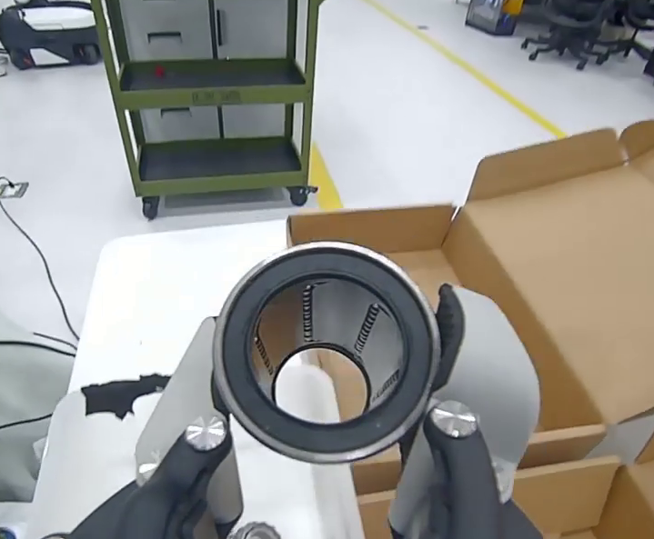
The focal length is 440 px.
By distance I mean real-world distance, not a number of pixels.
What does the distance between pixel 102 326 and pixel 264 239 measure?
233 mm

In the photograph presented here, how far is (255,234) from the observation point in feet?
1.995

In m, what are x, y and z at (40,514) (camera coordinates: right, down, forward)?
(-0.172, 0.145, 0.232)

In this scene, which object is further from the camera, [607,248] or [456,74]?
[456,74]

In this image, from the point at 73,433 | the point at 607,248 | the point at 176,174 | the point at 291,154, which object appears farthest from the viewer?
the point at 291,154

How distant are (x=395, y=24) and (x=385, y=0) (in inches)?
35.86

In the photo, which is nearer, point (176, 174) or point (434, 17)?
point (176, 174)

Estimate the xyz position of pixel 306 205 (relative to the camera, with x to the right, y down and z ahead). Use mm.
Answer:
(-95, -257, 1813)

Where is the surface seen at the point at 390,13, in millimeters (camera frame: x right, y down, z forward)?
(578, -2415, 4342)

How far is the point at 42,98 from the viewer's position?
260.7 centimetres

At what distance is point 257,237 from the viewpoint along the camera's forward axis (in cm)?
60.5

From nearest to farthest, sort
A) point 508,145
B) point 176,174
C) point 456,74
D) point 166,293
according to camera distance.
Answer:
point 166,293, point 176,174, point 508,145, point 456,74

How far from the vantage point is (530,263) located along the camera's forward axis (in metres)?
0.454

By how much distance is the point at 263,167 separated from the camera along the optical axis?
1.766 m

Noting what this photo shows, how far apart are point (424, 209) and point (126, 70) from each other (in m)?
1.493

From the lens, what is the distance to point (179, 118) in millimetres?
1880

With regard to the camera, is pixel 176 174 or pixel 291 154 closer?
pixel 176 174

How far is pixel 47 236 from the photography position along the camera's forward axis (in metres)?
1.595

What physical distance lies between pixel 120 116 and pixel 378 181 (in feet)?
3.449

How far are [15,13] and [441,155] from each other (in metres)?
2.810

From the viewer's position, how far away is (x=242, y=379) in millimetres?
96

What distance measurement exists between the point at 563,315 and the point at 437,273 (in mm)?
172

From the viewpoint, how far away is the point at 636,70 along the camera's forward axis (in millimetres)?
3557
